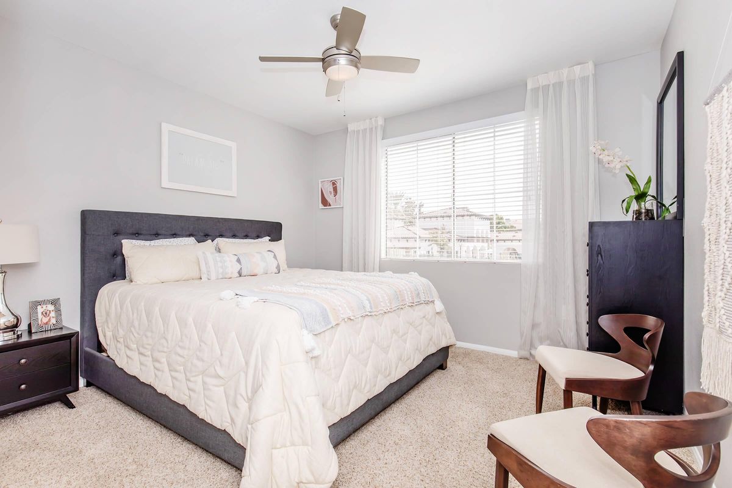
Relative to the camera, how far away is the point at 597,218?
2.89 metres

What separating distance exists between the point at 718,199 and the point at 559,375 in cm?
103

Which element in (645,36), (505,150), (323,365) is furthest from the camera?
(505,150)

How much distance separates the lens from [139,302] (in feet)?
7.11

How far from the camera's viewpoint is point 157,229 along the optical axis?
3.03 metres

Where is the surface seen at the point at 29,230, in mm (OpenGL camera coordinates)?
(-2126, 87, -2146)

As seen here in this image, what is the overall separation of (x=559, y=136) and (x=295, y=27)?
240 centimetres

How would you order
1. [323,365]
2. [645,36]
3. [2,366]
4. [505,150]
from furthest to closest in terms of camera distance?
[505,150], [645,36], [2,366], [323,365]

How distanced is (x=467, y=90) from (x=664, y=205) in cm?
198

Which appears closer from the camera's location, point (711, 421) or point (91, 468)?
point (711, 421)

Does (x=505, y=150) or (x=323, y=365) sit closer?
(x=323, y=365)

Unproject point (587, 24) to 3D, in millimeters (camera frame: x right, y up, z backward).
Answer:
(1566, 1553, -2398)

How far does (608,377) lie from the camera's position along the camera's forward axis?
167cm

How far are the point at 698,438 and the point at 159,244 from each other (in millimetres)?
3304

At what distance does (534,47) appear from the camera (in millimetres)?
2693

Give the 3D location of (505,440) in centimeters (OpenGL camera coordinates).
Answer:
(46, -64, -111)

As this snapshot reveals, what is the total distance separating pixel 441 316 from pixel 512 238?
1218mm

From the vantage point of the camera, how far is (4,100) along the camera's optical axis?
2299 mm

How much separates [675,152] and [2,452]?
4223 mm

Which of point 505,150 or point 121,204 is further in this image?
point 505,150

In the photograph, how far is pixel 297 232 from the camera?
182 inches

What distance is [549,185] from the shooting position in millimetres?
3086

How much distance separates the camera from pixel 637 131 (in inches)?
109
